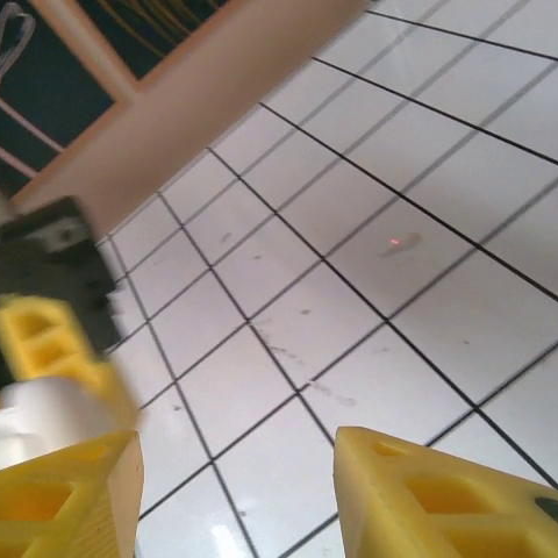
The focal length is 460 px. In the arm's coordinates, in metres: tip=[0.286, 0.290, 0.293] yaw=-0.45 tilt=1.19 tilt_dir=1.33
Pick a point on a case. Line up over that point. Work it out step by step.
Case: pixel (35, 424)
Going straight down, the gripper lands: below the picture
Gap right in the picture ~ -0.043 m
Gap up in the picture ~ 0.008 m
Picture right, in the arm's axes = (cos(yaw), sin(yaw)) = (cos(-0.45), sin(-0.45)) = (0.900, -0.435)
Picture up, in the arm's axes = (-sin(yaw), cos(yaw)) = (0.435, 0.900)
Move = gap right * picture right + gap up * picture up = -0.043 * (0.900, -0.435) + 0.008 * (0.435, 0.900) = (-0.035, 0.026) m
Goal = tip + move = (0.286, 0.290) + (-0.035, 0.026) = (0.251, 0.316) m
Distance to move = sqrt((-0.035)**2 + 0.026**2) = 0.044 m
Lined up before moving (within 0.02 m)? 0.044 >= 0.02, so no
